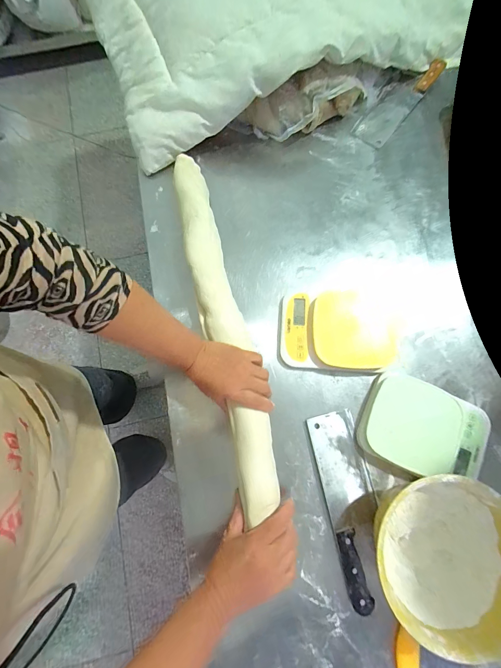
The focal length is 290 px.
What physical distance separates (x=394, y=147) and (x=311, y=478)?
27.62 inches

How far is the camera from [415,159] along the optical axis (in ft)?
2.077

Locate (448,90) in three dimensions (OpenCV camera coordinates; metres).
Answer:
(0.463, -0.569, 0.684)

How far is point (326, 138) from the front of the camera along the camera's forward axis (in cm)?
65.3

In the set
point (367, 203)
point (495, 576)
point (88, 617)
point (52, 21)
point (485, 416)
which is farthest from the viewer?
point (52, 21)

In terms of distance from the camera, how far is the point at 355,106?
2.161 ft

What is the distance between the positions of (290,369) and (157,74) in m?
0.641

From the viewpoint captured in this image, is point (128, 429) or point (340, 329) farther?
point (128, 429)

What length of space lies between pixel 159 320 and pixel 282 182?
1.438ft

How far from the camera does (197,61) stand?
558mm

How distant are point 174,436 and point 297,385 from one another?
0.233m

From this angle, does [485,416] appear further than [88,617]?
No

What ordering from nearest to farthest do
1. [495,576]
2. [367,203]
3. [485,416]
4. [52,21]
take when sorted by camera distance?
1. [495,576]
2. [485,416]
3. [367,203]
4. [52,21]

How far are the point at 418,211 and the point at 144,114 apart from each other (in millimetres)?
597

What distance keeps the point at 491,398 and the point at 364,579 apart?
1.206ft

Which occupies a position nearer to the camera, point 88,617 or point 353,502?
point 353,502

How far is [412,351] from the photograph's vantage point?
1.786ft

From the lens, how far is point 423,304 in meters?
0.572

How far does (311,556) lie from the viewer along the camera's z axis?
460 mm

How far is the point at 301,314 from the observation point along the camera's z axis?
0.538m

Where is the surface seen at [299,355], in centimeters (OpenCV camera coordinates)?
(8.7, 3.8, 52.0)

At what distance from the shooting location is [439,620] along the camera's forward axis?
387mm

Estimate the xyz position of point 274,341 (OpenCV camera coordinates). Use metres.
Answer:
(0.043, 0.013, 0.530)
